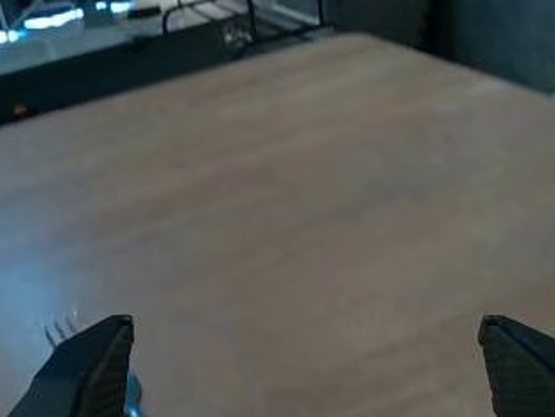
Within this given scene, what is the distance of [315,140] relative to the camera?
48.7cm

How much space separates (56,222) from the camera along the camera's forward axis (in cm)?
42.3

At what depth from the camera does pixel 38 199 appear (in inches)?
17.91

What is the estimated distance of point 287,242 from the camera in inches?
14.69

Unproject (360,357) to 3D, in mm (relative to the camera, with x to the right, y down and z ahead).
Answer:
(32, 58, 285)

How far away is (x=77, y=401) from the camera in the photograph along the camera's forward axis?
81mm

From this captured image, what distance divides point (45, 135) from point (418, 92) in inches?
11.26

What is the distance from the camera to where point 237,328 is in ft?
1.02

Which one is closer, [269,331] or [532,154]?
[269,331]

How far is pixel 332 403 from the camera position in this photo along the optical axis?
263mm

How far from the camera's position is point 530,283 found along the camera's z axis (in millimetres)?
315

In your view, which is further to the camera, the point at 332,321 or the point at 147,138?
the point at 147,138

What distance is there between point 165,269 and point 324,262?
3.15 inches

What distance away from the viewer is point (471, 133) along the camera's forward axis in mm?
467

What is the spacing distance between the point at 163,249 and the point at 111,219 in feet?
0.18

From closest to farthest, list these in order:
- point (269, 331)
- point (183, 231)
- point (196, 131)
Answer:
point (269, 331) < point (183, 231) < point (196, 131)

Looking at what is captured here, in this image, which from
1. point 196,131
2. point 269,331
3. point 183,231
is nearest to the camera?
point 269,331

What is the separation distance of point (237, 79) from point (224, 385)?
1.298 ft

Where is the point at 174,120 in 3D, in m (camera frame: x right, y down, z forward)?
(-0.079, -0.067, 0.557)

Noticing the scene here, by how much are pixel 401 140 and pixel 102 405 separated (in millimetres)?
400

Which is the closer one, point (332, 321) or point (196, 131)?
point (332, 321)

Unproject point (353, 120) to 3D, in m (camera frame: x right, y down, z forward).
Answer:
(0.052, -0.060, 0.510)

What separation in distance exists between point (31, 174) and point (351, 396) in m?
0.32
